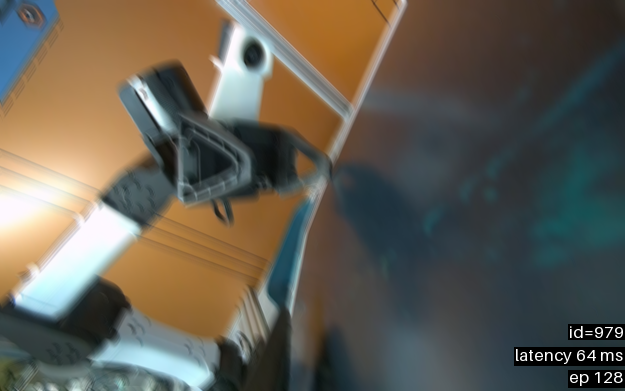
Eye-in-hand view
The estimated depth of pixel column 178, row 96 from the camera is 9.1 inches.
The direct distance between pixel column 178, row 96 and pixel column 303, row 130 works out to 24.0 inches.
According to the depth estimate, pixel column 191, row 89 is 9.6 inches from the camera.
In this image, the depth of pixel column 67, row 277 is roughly 10.7 inches.
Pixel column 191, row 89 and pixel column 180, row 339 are 16.3 inches apart.
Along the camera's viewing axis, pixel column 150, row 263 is 26.0 inches out.
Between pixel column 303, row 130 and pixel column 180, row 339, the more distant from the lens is pixel column 303, row 130.
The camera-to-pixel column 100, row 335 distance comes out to 12.6 inches.
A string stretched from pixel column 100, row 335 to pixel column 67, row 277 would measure 4.2 inches.
